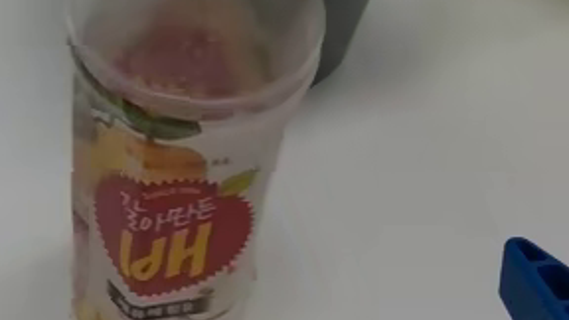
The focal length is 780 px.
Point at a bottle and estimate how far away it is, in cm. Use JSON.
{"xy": [190, 48], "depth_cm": 18.6}
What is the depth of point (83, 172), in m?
0.228
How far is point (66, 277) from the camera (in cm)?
30.8
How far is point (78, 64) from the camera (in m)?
0.205
